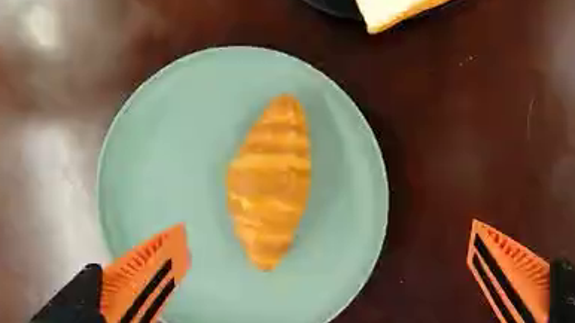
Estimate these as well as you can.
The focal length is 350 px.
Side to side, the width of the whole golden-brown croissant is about 6.4 centimetres.
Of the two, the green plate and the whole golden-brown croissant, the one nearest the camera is the whole golden-brown croissant.
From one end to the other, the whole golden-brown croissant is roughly 13.3 centimetres.
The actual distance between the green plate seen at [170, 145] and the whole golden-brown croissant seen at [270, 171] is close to 10.9 centimetres.
